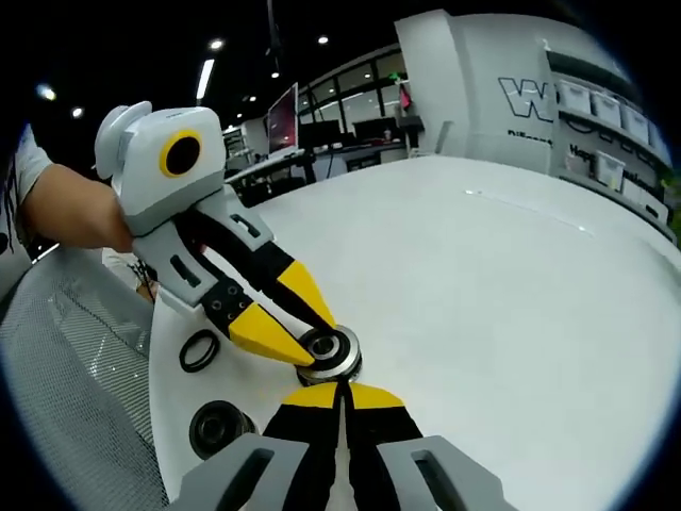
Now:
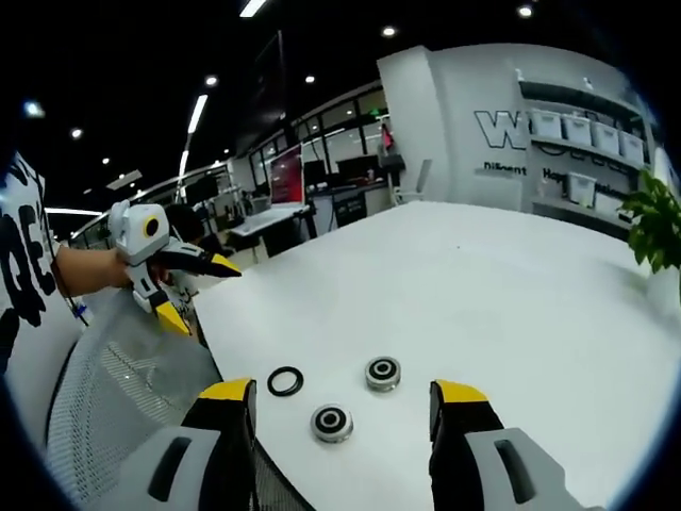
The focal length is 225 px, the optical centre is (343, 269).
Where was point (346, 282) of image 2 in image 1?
[326, 224]
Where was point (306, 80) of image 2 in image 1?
[319, 41]
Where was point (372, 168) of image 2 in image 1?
[390, 129]
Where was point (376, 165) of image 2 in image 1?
[393, 126]
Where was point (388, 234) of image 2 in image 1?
[394, 180]
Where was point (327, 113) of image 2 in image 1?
[343, 75]
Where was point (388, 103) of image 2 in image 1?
[407, 65]
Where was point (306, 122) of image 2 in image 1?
[322, 85]
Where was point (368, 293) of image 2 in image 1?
[350, 235]
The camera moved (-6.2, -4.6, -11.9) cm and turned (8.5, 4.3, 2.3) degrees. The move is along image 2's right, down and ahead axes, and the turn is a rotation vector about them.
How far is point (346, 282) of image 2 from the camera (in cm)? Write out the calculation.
In image 1: (326, 224)
Lens distortion: small
Without the rotation = (326, 224) rotated by (-8.5, -4.3, -2.3) degrees = (308, 259)
Parallax in x = 308 − 346 = -38 px
Pixels from centre = 308 − 343 = -35 px
Depth = (focal length × move right − pixels from centre × move ahead) ÷ parallax = (225 × (-6.2) − (-35) × (-11.9)) ÷ (-38) = (-1395 − 416.5) ÷ (-38) = -1811.5 ÷ (-38) = 47.7 cm
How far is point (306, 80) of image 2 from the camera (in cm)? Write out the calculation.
In image 1: (319, 41)
Lens distortion: too large to triangulate
Estimated depth ≈ 252.0 cm
